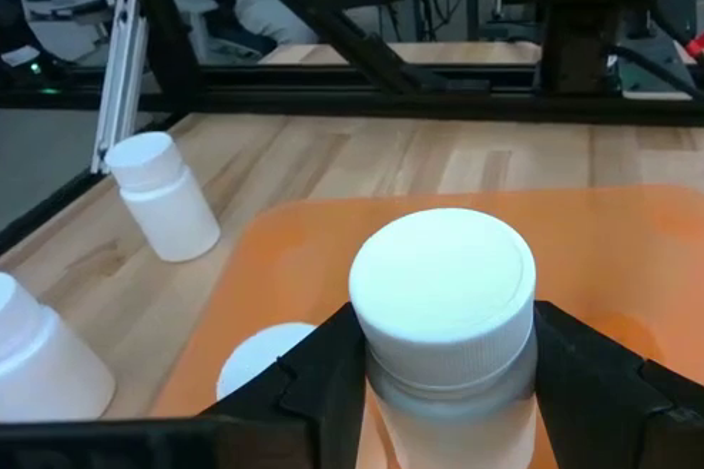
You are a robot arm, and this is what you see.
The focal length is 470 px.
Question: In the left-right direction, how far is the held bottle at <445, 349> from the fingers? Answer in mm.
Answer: left: 4

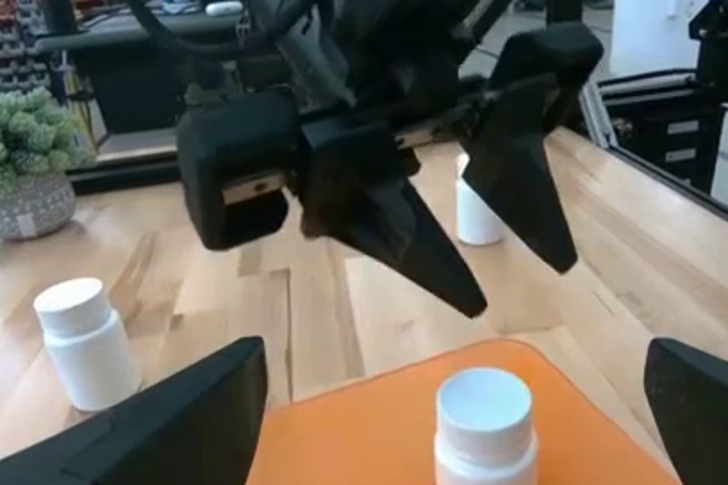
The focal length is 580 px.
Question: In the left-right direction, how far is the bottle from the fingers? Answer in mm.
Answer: right: 19

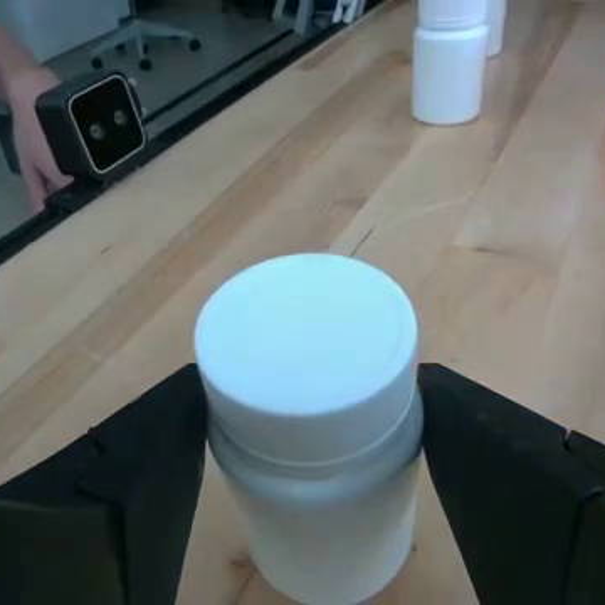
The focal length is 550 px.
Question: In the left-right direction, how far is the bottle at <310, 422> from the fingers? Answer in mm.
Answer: left: 4

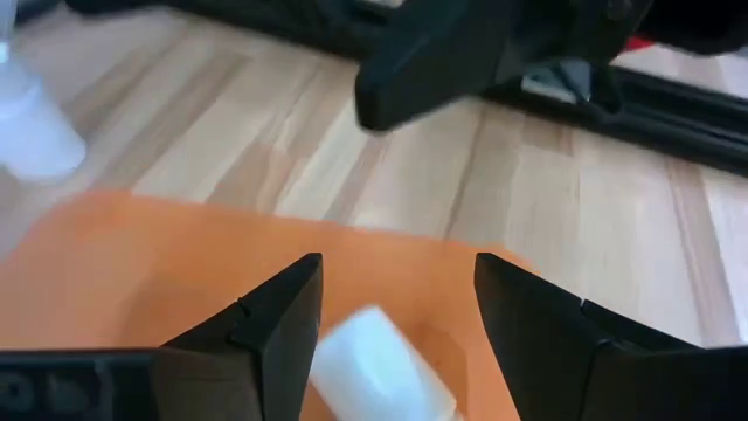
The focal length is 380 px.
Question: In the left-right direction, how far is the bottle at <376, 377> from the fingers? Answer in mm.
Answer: left: 8

